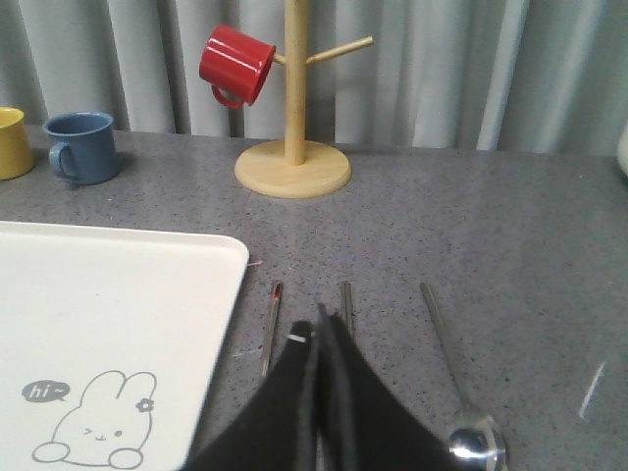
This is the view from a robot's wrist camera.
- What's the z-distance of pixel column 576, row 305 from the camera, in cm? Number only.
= 42.1
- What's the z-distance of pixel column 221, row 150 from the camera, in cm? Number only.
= 66.7
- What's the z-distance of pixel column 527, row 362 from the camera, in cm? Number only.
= 36.7
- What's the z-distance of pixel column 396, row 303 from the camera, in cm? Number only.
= 41.8
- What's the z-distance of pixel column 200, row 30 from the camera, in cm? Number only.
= 66.8
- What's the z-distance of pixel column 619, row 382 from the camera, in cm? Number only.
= 35.4
